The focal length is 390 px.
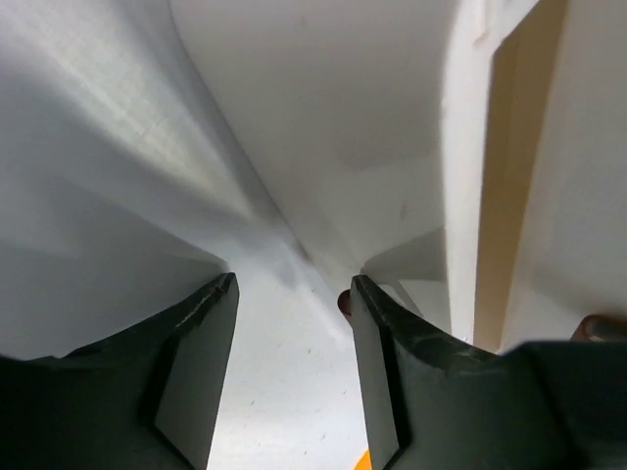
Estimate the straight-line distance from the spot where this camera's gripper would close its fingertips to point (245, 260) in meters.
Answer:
0.021

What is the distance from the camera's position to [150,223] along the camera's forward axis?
0.385 ft

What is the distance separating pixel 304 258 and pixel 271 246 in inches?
1.01

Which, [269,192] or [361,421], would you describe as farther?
[361,421]

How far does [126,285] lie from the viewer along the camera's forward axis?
0.396 ft

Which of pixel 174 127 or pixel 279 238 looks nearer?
pixel 174 127

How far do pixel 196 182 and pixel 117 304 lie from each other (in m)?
0.046

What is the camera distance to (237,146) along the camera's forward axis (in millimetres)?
128

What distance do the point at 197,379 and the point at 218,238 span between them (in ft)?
0.180

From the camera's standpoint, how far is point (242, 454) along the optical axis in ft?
0.740

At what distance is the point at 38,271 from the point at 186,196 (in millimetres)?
45

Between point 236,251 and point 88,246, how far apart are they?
5.4 cm

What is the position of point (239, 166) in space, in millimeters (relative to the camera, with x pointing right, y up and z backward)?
(-23, 25, -132)

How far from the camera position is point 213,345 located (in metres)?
0.114

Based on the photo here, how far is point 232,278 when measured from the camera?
14.2 centimetres

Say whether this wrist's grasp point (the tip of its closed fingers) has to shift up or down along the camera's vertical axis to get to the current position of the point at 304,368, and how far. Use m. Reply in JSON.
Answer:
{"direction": "down", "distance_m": 0.062}

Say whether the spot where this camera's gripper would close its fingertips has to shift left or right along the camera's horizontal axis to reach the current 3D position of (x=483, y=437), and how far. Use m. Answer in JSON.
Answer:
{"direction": "right", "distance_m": 0.026}

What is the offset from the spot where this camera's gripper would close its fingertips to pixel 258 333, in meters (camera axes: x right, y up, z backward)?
(-0.017, -0.028, -0.034)

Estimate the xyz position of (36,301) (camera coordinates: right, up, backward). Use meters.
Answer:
(-0.073, -0.017, -0.103)

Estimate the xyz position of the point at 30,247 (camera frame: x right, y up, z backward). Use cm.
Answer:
(-7.0, -0.2, -9.6)

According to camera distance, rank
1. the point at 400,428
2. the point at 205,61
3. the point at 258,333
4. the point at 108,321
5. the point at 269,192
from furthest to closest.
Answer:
the point at 258,333 > the point at 269,192 > the point at 108,321 > the point at 205,61 > the point at 400,428

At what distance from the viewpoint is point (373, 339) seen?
0.095 m

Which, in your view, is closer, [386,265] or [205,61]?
[205,61]

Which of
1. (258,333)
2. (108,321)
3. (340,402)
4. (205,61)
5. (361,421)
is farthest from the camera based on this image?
(361,421)

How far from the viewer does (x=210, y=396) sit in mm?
111

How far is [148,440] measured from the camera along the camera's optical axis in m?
0.071

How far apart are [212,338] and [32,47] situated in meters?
0.082
